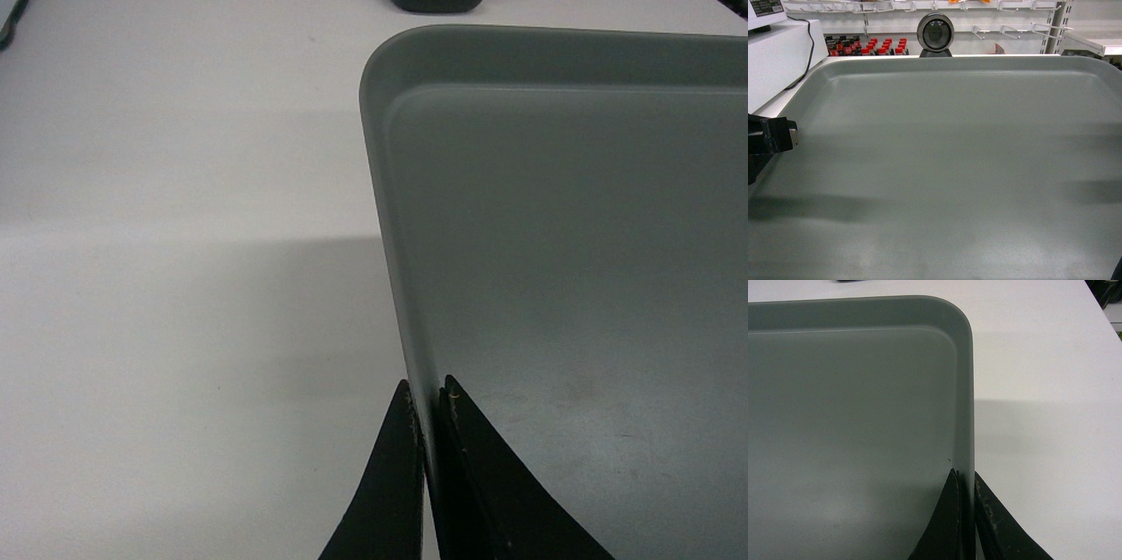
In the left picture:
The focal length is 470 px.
Prompt: Which is the closer of the two, the white checkout at [176, 233] or the spot at [509, 257]?
Options: the spot at [509, 257] | the white checkout at [176, 233]
Response: the spot at [509, 257]

Prompt: Compare the depth of the spot at [380, 61] and the spot at [253, 379]; which is closer to the camera?
Options: the spot at [380, 61] | the spot at [253, 379]
Response: the spot at [380, 61]

Prompt: distance camera the spot at [179, 282]
Options: 73.5 cm | 40.5 cm | 22.4 cm
Response: 22.4 cm

Prompt: Judging by depth only, is the spot at [680, 227] nearer to the viewer than the spot at [320, 323]?
Options: Yes | No
Response: Yes

Prompt: What is the direct line distance between the white checkout at [176, 233] and the spot at [380, 61]?
Options: 9.9 cm | 23.2 cm | 15.2 cm
Response: 15.2 cm

